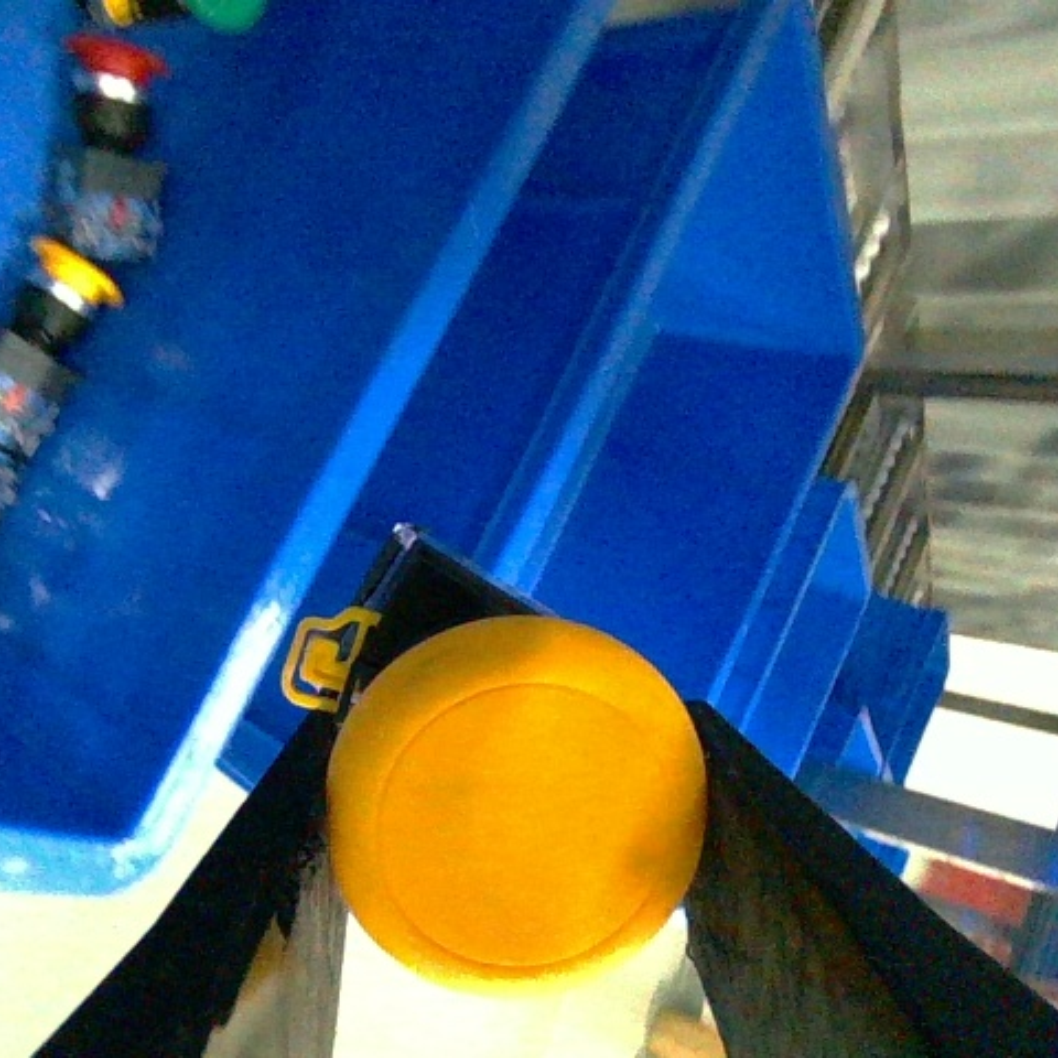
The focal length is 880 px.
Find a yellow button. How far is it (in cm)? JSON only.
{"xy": [516, 770], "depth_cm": 8.0}
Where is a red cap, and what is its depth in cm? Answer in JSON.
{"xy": [115, 56], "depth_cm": 32.7}
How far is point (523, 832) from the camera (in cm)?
8.0
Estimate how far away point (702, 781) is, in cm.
8.4
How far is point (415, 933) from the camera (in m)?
0.079
